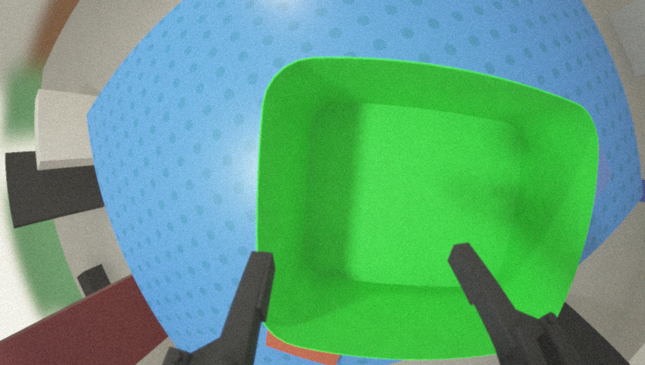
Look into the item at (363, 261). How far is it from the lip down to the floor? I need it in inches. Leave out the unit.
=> 7
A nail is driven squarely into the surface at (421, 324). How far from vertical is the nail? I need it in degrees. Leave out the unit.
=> 90
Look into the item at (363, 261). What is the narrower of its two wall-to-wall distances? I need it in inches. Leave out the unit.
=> 12
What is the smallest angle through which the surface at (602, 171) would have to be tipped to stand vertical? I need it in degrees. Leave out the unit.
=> 90
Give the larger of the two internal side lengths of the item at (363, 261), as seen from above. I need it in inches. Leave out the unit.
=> 14
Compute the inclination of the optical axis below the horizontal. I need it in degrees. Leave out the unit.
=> 77
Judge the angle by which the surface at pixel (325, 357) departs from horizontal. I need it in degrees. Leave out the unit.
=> 0
